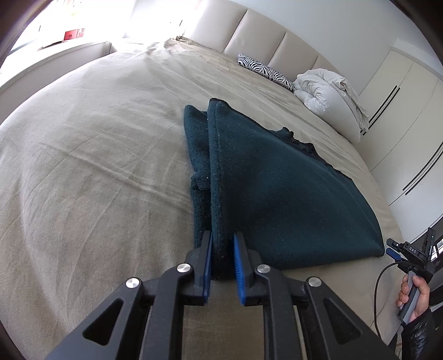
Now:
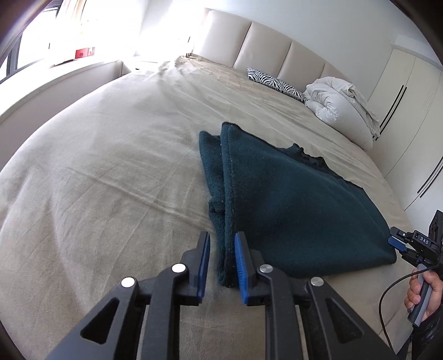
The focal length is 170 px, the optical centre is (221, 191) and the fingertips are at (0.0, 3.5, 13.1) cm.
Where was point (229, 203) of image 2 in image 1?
[216, 181]
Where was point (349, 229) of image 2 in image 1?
[341, 219]
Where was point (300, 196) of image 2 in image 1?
[292, 179]
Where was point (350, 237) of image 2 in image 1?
[342, 227]
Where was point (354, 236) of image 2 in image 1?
[345, 227]
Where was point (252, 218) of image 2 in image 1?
[240, 199]
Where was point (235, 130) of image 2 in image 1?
[224, 107]
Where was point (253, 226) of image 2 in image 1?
[242, 208]
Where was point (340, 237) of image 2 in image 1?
[334, 226]
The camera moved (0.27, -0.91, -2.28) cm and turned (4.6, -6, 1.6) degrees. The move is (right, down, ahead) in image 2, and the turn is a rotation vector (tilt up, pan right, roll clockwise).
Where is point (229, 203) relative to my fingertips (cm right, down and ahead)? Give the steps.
Same point in image 1: (216, 181)
Lens distortion: small
Corrected for the turn = (216, 181) rotated by (-4.6, 6, -1.6) degrees = (234, 195)
Shift in y = 195 − 203 = -8 px, too small to triangulate
Estimated depth ≈ 16.0 cm
Right of the camera = (x − centre x) × depth ÷ focal length = (229 − 221) × 16.0 ÷ 170 = 0.8 cm
Down from the camera = (y − centre y) × depth ÷ focal length = (203 − 191) × 16.0 ÷ 170 = 1.1 cm
From the fingertips = (right, down, depth) − fingertips = (0.8, 1.1, 16.0) − (0.0, 3.5, 13.1) = (0.8, -2.4, 2.9) cm
Would closing now pinch that exact spot? no
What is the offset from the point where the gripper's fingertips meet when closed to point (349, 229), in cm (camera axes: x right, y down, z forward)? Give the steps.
Same point in image 1: (341, 219)
Lens distortion: too large to triangulate
Estimated depth ≈ 22.3 cm
Right of the camera ≈ 21.7 cm
Down from the camera ≈ 6.4 cm
From the fingertips = (right, down, depth) − fingertips = (21.7, 6.4, 22.3) − (0.0, 3.5, 13.1) = (21.7, 2.9, 9.2) cm
Would closing now pinch that exact spot? no
